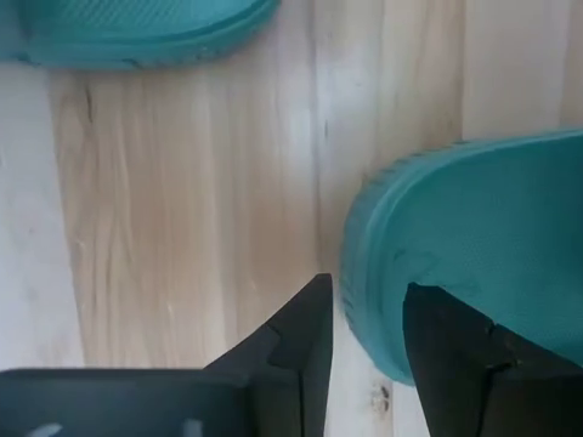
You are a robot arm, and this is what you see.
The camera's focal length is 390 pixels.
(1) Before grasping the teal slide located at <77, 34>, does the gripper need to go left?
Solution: yes
